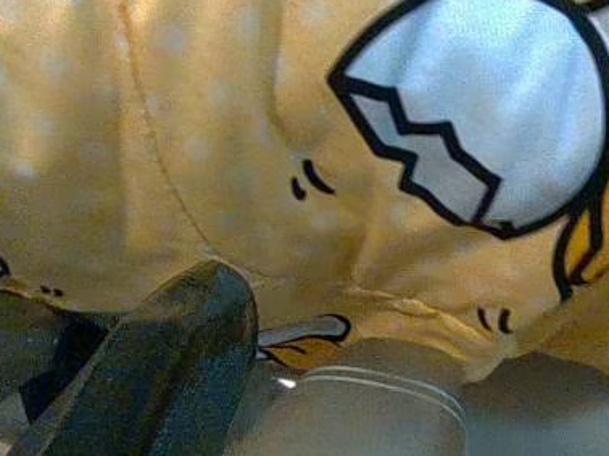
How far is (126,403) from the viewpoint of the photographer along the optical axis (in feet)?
0.22

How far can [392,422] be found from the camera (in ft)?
0.79

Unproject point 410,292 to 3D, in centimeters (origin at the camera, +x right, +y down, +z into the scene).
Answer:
(5.3, 3.2, 32.1)

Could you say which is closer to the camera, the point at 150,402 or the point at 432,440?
the point at 150,402

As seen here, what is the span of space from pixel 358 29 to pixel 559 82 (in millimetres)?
71

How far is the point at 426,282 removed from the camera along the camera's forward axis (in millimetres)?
308

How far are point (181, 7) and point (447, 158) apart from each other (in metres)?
0.11

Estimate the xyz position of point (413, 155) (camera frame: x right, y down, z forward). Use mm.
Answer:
(41, -27, 243)

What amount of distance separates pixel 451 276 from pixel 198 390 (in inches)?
9.16

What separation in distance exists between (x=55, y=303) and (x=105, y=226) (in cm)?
13.6

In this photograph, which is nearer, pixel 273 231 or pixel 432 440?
pixel 432 440

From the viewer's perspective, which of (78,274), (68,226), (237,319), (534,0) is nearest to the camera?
(237,319)

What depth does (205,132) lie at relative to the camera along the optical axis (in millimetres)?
258

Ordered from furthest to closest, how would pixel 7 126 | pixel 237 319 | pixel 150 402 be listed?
pixel 7 126, pixel 237 319, pixel 150 402

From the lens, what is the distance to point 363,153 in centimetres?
25.0

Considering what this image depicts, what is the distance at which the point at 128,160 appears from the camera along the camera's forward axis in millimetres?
275

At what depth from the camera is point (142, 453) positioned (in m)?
0.06

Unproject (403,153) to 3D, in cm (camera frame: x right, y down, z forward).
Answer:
(3.8, -2.8, 24.4)

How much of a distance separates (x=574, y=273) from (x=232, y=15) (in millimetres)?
171

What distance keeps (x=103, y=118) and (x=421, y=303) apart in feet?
0.56

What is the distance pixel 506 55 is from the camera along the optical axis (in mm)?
213

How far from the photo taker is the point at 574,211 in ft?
0.79

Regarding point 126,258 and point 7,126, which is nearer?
point 7,126
